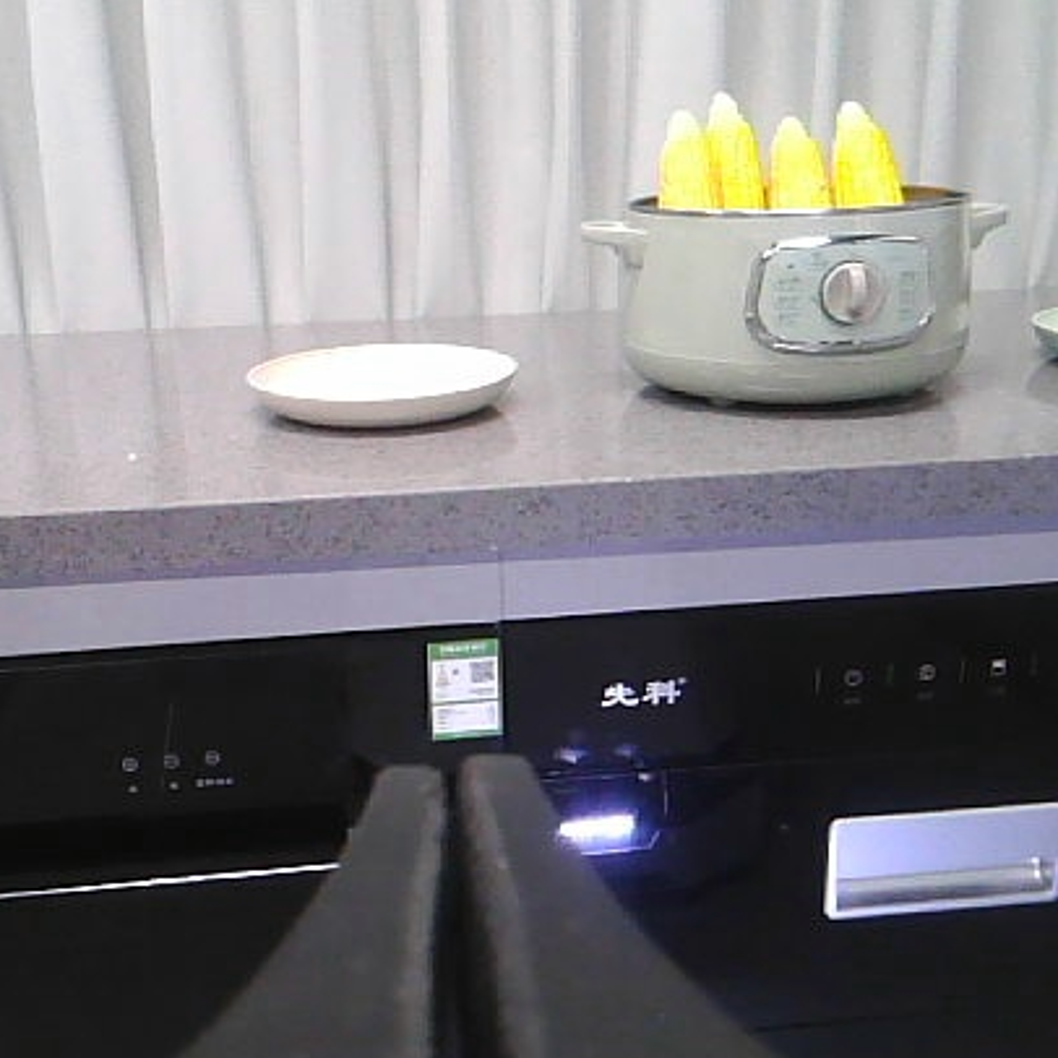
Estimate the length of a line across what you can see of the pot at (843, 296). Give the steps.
Real size ~ 23.0 cm
Edge pixels: (624, 305), (968, 291)
Size in the image = sqrt((968 - 624)**2 + (305 - 291)**2) = 344 px
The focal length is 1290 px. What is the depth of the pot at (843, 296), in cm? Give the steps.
Distance from the camera = focal length * real size / size in the image = 1290 * 23.0 / 344 = 86.2 cm
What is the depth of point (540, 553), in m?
0.769
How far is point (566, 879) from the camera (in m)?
0.094
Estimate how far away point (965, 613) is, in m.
0.813
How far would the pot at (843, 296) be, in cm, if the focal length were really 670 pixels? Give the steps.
Distance from the camera = focal length * real size / size in the image = 670 * 23.0 / 344 = 44.8 cm
